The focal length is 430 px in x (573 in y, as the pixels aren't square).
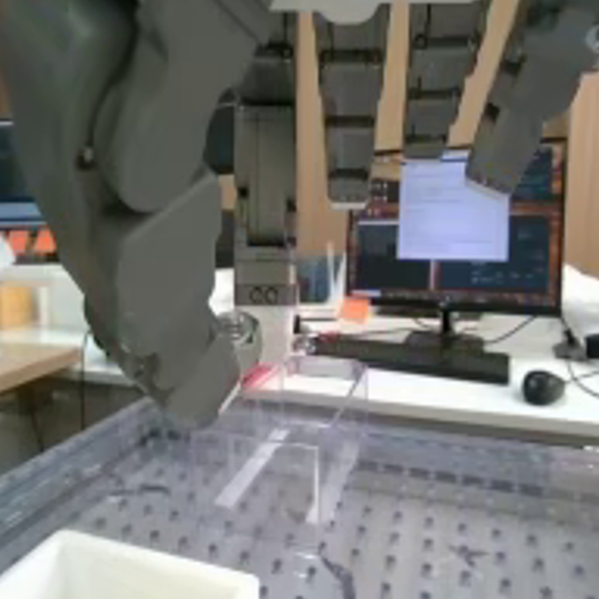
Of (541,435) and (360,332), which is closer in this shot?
(541,435)

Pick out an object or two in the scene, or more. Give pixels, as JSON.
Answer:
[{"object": "larger nut", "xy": [241, 335]}]

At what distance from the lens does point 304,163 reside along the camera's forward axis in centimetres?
282.8

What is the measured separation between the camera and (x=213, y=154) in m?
1.339

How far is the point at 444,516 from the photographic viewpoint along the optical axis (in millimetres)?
328

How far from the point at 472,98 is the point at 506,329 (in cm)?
166.0

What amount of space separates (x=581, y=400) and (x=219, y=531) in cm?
70.4

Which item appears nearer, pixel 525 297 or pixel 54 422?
pixel 525 297

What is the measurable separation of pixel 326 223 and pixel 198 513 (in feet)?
8.320

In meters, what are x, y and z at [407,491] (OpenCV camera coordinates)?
(0.093, 0.125, 0.362)

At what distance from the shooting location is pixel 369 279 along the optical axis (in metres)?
1.151

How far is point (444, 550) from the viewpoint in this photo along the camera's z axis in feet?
0.956

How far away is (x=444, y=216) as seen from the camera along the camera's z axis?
107.0 cm

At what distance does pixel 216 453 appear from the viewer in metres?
0.318

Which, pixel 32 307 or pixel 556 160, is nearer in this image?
pixel 556 160

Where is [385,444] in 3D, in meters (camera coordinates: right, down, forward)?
(0.090, 0.115, 0.444)

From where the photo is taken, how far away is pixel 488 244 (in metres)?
1.022

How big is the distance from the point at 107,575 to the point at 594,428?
723 mm
